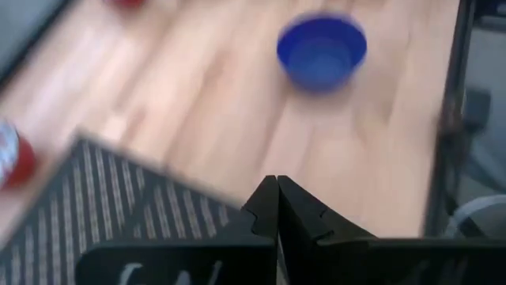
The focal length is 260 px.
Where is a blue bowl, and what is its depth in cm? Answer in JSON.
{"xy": [322, 43], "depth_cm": 39.5}
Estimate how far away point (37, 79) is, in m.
0.468
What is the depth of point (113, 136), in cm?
39.8
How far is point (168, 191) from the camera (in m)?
0.207
